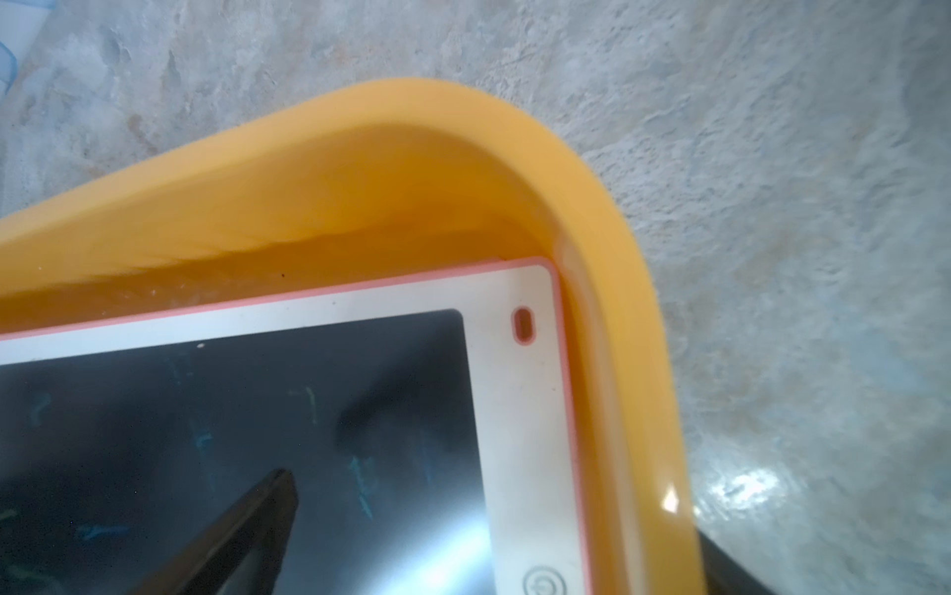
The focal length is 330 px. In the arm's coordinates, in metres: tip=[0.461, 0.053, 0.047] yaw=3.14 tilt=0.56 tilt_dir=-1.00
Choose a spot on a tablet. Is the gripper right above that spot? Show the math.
Tablet: pixel (394, 387)
Where the gripper would land: (459, 488)
Offset right in the image ≈ -0.019 m
Offset up in the image ≈ 0.026 m
Image right, in the arm's axes = (cos(yaw), sin(yaw)) = (cos(3.14), sin(3.14)) = (-1.000, 0.002)
Image up, in the arm's axes = (-sin(yaw), cos(yaw)) = (-0.002, -1.000)
Move = offset right × image right + offset up × image up = -0.019 × (-1.000, 0.002) + 0.026 × (-0.002, -1.000) = (0.019, -0.026) m
Target = tip + move = (0.461, 0.053) + (0.019, -0.026) = (0.480, 0.027) m
Distance to move = √(0.019² + (-0.026)²) = 0.032 m
Lined up (within 0.02 m)? 0.032 ≥ 0.02, so no
